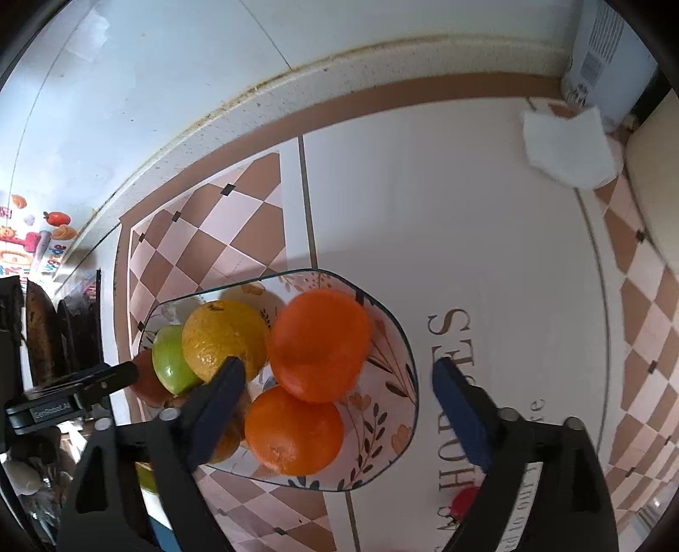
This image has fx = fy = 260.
* **camera range to the spot at 211,267:** 22.5 centimeters
* **depth at the spot at 221,98:** 18.4 centimeters
* **the spot at 340,330 vs the spot at 284,262 farther:** the spot at 284,262
* **the spot at 431,325 z-depth:** 16.3 centimeters
